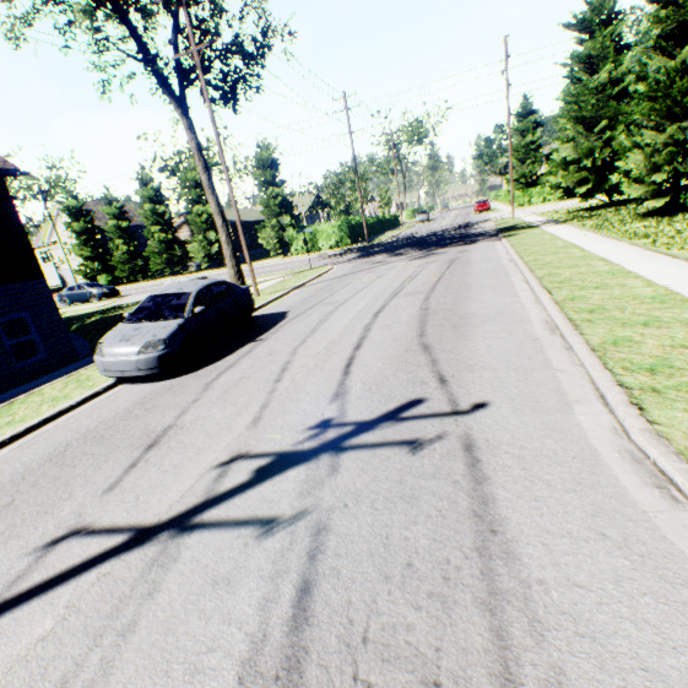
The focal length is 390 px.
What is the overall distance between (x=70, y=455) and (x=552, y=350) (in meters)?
7.34

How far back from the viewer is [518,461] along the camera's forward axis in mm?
3736

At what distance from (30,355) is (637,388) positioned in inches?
740

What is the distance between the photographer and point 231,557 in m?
3.18

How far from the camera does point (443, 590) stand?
258 centimetres

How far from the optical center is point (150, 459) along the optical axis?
5023mm

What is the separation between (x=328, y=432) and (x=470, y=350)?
10.2 ft

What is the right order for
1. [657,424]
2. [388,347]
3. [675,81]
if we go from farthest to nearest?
1. [675,81]
2. [388,347]
3. [657,424]

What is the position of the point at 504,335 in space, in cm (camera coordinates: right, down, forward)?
(287, -15, 708)

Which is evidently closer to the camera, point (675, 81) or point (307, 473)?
point (307, 473)

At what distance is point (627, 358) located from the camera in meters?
5.12

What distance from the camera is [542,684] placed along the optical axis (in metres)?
1.99

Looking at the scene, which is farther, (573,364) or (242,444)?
(573,364)

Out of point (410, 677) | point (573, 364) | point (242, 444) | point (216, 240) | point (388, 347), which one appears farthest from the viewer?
point (216, 240)

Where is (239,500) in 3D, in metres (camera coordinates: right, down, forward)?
(-1.04, 1.57, 3.86)

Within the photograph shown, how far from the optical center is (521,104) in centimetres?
4629

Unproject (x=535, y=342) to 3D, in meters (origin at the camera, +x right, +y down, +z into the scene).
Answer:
(3.13, -0.02, 6.50)

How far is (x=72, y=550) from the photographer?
3.60 m

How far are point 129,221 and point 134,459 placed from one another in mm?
47437

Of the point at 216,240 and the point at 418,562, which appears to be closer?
the point at 418,562

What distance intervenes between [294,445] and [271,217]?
36697 millimetres

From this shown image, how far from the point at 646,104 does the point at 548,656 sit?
20464 millimetres

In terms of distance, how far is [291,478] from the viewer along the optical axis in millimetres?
4070
